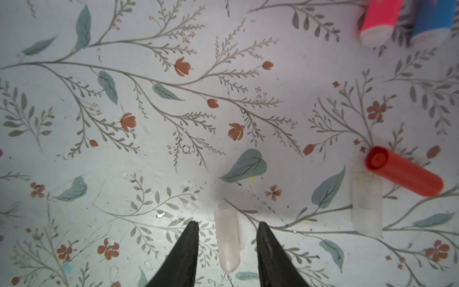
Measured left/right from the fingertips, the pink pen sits 8.9 cm right.
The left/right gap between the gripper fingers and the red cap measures 11.1 cm right.
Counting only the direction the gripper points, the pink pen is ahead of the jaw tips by 5.0 cm.
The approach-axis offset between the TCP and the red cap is 1.7 cm.
